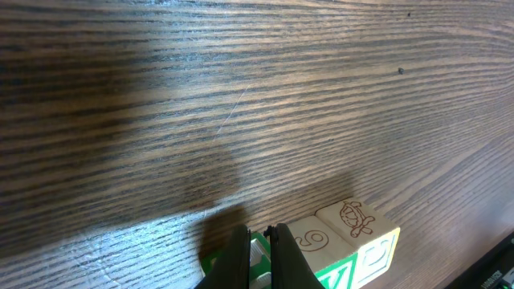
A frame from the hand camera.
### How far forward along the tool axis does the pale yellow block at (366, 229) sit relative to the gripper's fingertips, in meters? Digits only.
0.024

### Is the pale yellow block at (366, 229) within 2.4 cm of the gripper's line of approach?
no

